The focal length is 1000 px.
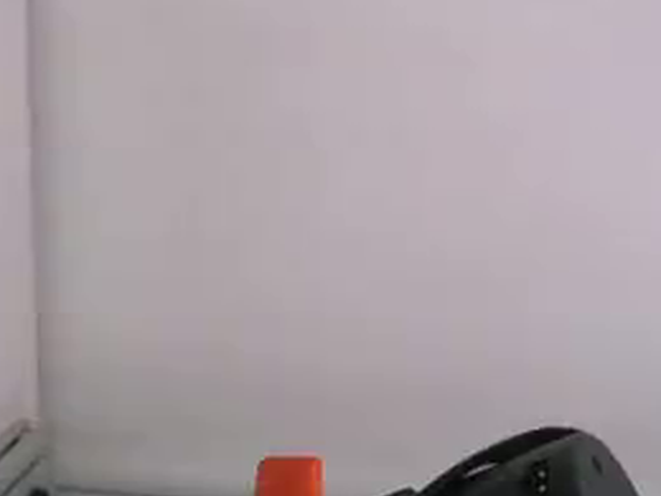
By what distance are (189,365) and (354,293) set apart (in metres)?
0.18

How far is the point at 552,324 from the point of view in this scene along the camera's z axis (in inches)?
37.64

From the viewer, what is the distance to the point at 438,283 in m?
0.96

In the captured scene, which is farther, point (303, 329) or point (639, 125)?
point (303, 329)

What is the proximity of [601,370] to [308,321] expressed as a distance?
0.938 ft

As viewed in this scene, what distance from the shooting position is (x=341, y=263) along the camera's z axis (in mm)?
968

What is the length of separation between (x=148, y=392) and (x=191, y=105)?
29.6 cm

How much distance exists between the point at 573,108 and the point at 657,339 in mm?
234

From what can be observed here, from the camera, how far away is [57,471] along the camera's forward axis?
103.9 centimetres

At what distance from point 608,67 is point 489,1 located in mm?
124

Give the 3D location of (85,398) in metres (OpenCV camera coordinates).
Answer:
(-0.254, 0.155, 1.022)

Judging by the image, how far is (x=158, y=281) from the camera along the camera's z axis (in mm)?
992

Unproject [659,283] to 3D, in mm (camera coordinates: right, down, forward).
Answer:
(308, 33, 936)

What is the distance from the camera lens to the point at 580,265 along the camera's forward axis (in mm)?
942

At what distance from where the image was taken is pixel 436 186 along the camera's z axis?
944 mm

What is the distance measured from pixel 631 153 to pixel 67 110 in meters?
0.54

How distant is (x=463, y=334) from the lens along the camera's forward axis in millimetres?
969

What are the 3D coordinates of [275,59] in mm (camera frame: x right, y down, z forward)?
(-52, -178, 939)

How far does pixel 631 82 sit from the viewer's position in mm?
904
